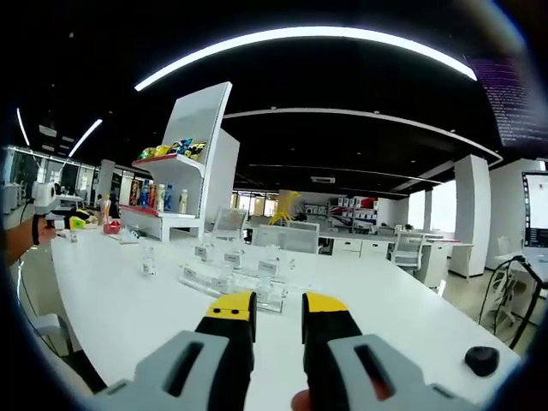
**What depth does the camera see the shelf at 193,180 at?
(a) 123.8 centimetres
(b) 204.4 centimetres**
(a)

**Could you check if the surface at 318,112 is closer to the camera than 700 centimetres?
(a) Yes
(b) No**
(a)

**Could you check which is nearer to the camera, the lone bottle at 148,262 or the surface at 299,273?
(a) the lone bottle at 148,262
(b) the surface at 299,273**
(a)

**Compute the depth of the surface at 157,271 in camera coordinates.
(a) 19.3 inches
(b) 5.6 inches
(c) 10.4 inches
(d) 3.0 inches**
(a)

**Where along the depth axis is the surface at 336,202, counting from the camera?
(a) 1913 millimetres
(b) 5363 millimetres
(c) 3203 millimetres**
(b)

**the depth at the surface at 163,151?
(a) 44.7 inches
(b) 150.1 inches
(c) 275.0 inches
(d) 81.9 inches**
(a)

